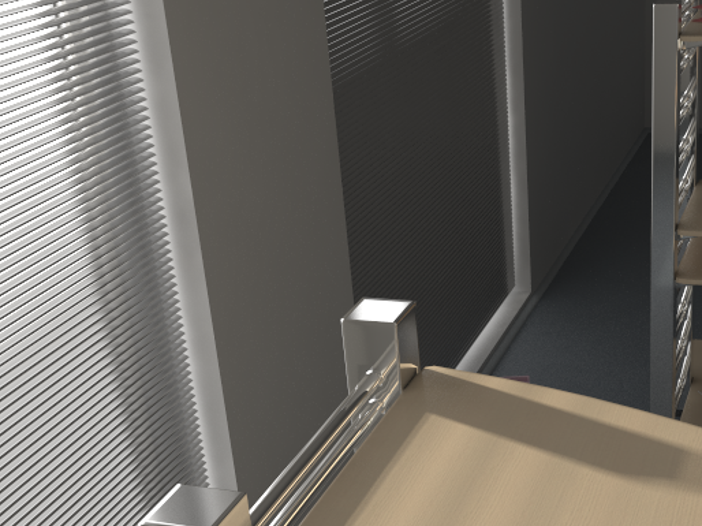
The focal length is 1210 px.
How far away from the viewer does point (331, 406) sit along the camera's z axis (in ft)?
11.3

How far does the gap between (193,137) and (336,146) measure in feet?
2.57

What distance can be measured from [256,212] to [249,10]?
1.55ft

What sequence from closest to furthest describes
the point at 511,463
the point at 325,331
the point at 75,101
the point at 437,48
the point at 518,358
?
the point at 511,463 → the point at 75,101 → the point at 325,331 → the point at 437,48 → the point at 518,358

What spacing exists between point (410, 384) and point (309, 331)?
1.81m

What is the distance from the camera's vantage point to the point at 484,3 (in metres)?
4.86

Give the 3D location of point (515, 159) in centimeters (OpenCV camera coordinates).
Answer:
(73, -46, 536)

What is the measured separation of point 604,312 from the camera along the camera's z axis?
538 cm

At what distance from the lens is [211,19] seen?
108 inches

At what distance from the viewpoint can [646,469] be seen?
124 cm

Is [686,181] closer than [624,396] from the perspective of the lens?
Yes

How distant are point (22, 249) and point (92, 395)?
0.36m

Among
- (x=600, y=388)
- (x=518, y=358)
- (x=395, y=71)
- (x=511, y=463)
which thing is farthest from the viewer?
(x=518, y=358)

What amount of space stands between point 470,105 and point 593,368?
116cm

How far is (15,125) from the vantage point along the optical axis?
226 cm

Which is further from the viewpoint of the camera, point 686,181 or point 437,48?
point 437,48

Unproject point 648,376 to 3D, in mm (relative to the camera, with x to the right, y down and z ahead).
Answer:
(1178, 448, 4730)

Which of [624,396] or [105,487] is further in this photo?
[624,396]

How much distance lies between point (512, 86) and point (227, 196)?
8.77ft

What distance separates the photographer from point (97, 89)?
8.05 ft

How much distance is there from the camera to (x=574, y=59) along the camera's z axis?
610 cm

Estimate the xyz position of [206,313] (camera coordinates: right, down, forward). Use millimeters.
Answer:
(-328, 117, 2790)

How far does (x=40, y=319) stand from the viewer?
7.67 feet
